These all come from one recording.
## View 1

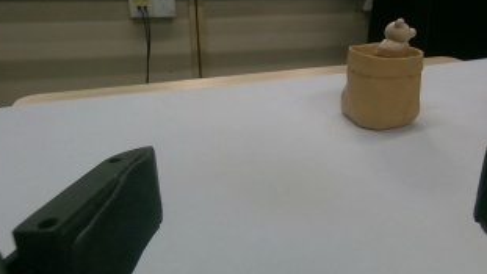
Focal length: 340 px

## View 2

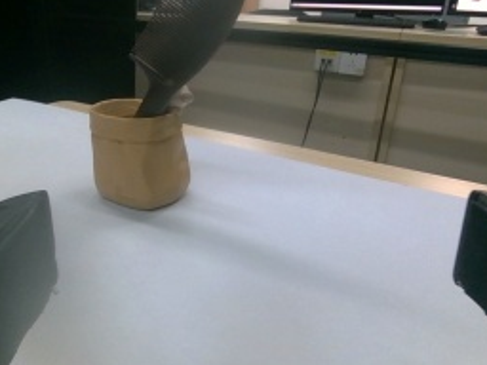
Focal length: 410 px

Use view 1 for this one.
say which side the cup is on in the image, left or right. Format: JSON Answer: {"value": "right"}
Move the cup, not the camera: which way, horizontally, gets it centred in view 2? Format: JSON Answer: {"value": "right"}
